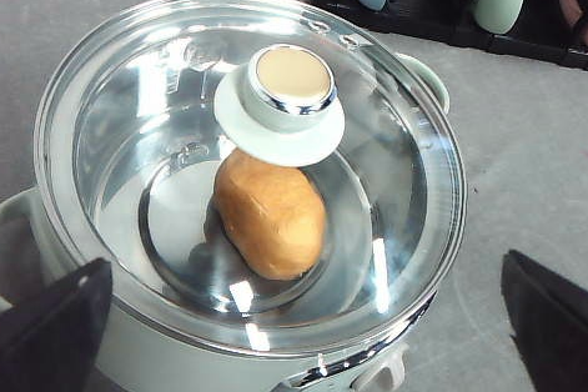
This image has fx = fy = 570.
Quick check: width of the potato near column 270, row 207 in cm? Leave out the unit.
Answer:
8.7
